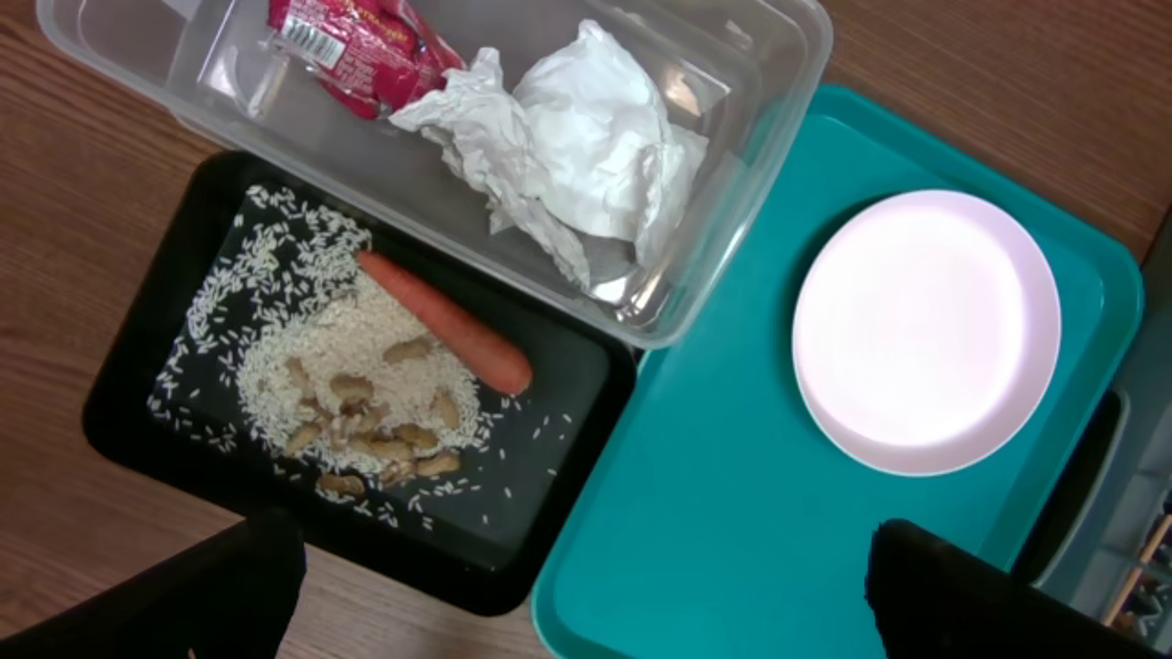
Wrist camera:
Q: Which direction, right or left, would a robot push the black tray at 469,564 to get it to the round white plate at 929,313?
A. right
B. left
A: A
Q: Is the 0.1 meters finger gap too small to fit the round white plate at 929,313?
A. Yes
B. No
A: A
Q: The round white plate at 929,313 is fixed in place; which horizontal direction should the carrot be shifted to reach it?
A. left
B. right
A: B
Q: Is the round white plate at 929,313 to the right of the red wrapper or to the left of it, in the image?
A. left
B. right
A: B
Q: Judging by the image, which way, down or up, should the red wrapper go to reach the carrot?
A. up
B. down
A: B
